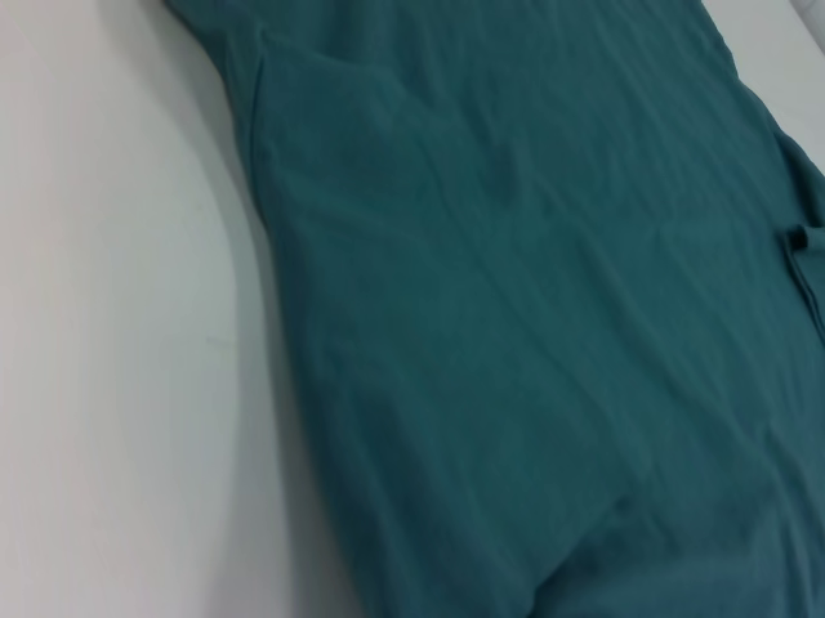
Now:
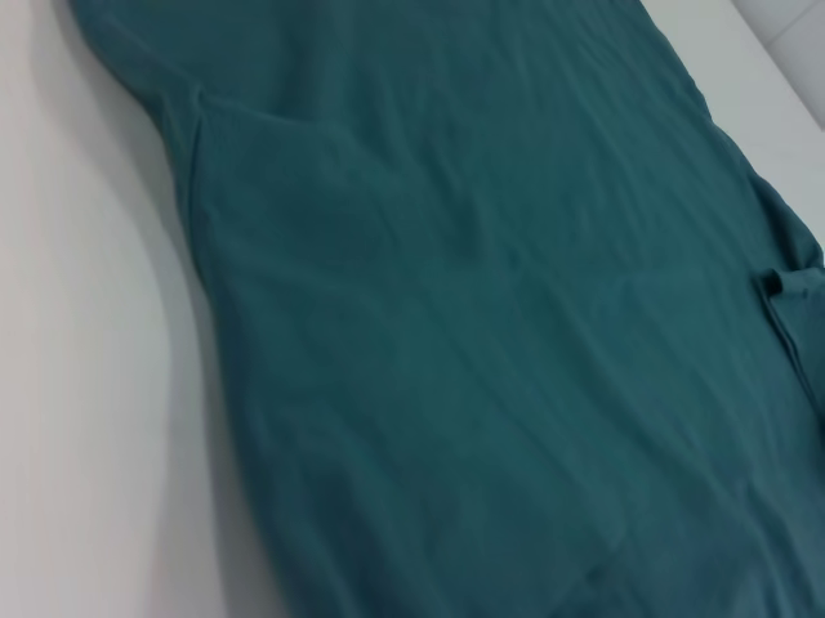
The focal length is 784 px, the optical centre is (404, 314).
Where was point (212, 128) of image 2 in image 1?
[268, 68]
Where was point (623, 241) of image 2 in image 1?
[653, 192]
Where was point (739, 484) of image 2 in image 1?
[758, 428]
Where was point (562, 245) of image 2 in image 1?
[595, 194]
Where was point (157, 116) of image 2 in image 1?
[218, 55]
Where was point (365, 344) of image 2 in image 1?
[413, 281]
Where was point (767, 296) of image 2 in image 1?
[791, 252]
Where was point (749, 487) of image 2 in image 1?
[767, 431]
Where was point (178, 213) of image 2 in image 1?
[239, 149]
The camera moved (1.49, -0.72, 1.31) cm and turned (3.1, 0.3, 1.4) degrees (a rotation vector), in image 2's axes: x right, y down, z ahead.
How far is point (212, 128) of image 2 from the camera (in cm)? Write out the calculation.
In image 1: (268, 68)
Lens distortion: small
Without the rotation = (268, 68) rotated by (-3.1, -0.3, -1.4) degrees = (260, 117)
Disparity in x = 260 - 212 = 48 px
Pixels from centre = 260 - 404 = -144 px
Depth = (focal length * move right - pixels from centre * move ahead) / disparity = (784 * 1.49 - (-144) * 1.31) / 48 = (1168.16 - (-188.64)) / 48 = 1356.8 / 48 = 28.3 cm
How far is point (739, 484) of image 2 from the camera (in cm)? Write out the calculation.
In image 1: (758, 428)
Lens distortion: small
Without the rotation = (758, 428) rotated by (-3.1, -0.3, -1.4) degrees = (759, 463)
Disparity in y = 463 - 484 = -21 px
Pixels from centre = 463 - 314 = 149 px
Depth = (focal length * move down - pixels from centre * move ahead) / disparity = (784 * (-0.72) - 149 * 1.31) / (-21) = (-564.48 - 195.19) / (-21) = -759.67 / (-21) = 36.2 cm
